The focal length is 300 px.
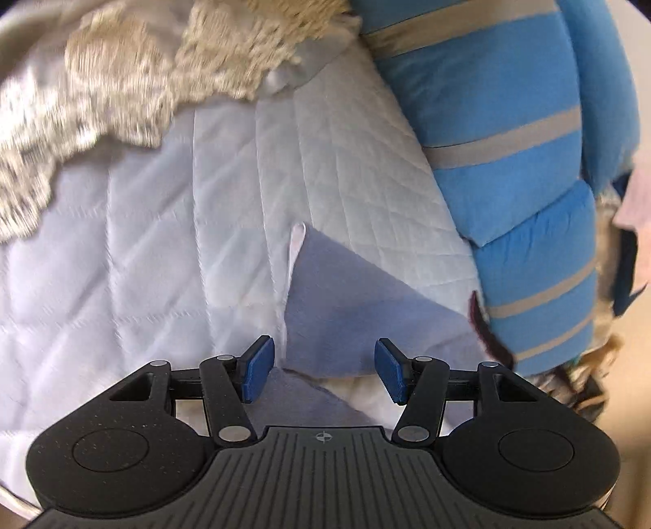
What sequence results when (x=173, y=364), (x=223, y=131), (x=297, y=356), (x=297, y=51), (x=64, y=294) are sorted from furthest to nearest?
(x=297, y=51), (x=297, y=356), (x=223, y=131), (x=173, y=364), (x=64, y=294)

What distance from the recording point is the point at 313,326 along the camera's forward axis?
18.4 cm

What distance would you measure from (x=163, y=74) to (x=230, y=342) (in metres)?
0.140

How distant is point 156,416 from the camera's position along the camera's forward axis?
0.189ft

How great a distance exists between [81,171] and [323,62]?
0.248 meters

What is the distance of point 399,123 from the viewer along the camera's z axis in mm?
368

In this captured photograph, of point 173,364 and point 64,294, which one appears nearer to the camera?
point 64,294

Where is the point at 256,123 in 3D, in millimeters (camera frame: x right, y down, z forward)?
(-42, -96, 172)

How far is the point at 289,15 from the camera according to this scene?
19.0 cm

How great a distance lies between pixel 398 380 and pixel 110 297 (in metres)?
0.117

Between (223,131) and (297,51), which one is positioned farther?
(297,51)

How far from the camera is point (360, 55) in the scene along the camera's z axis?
0.309 metres

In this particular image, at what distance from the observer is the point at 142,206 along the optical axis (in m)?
0.111

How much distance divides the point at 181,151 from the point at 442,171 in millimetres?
414

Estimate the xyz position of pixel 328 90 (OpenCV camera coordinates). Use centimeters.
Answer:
(0.6, -17.4, 24.8)

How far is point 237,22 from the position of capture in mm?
139

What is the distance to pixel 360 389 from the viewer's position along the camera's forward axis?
0.218 metres

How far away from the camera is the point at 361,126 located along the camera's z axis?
0.288m

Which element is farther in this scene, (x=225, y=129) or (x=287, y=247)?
(x=287, y=247)

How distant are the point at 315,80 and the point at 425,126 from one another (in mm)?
223

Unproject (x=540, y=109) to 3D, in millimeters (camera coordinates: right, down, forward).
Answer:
(326, -247, 315)

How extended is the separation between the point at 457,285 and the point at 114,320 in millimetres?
462

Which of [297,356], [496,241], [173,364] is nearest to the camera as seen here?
[173,364]
